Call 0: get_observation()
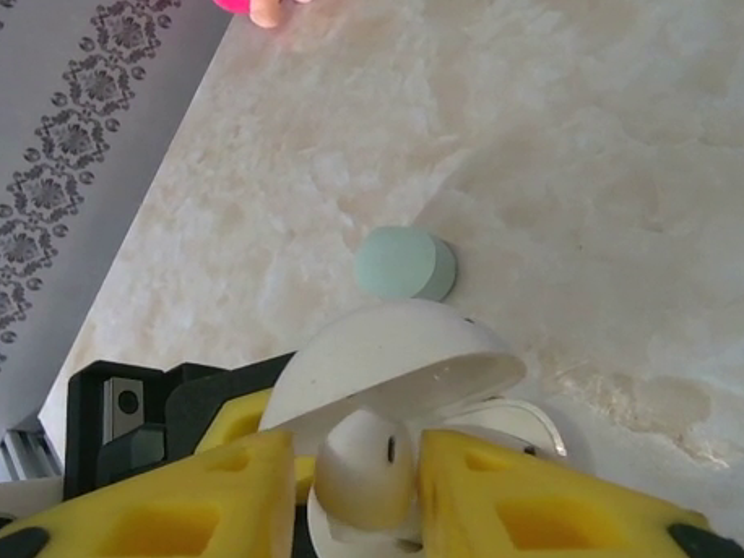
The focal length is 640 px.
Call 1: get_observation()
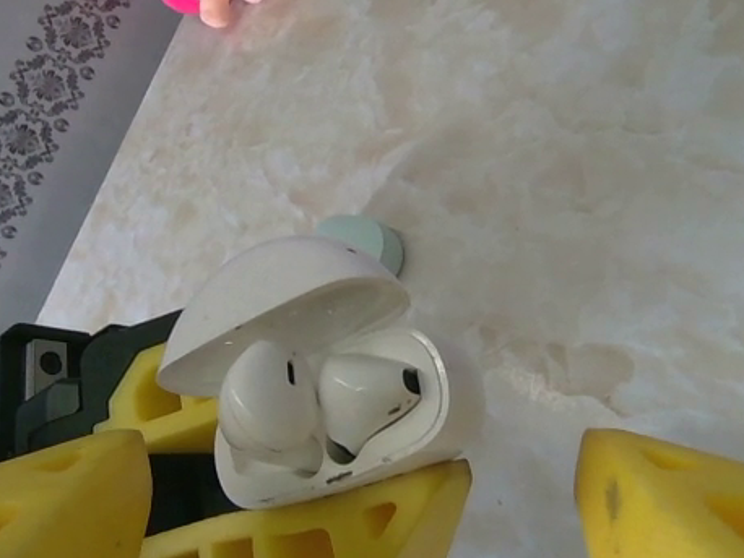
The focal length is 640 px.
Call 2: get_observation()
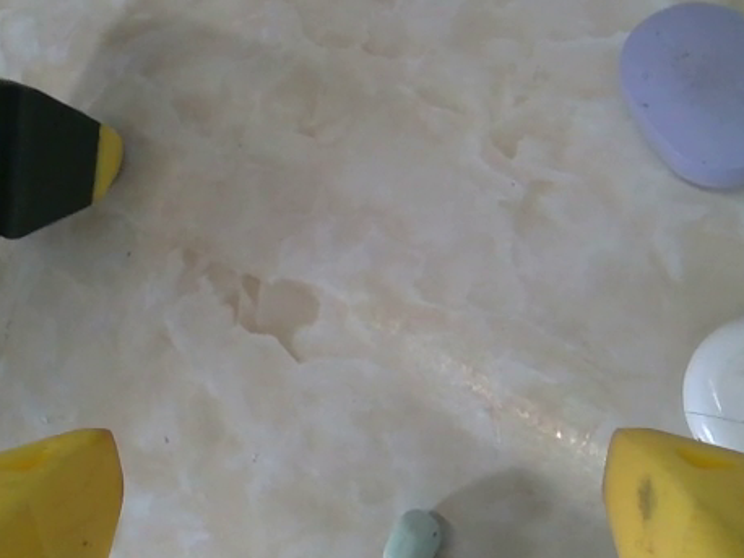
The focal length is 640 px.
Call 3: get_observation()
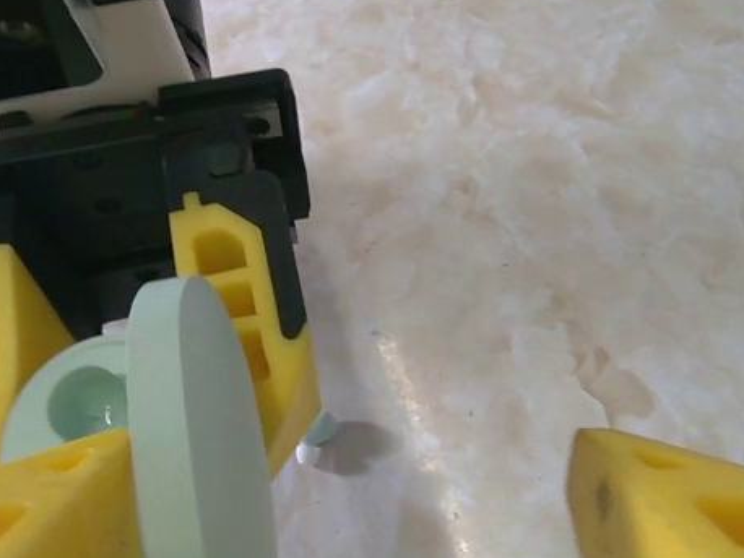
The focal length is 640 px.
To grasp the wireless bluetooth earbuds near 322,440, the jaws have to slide left.
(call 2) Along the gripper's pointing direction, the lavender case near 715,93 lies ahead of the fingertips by 11.4 centimeters.
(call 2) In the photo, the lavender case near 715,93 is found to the right of the gripper.
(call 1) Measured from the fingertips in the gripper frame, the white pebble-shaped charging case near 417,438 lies 0.8 centimeters to the right, 0.1 centimeters up and 0.3 centimeters forward.
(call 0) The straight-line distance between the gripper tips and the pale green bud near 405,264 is 24.9 centimeters.
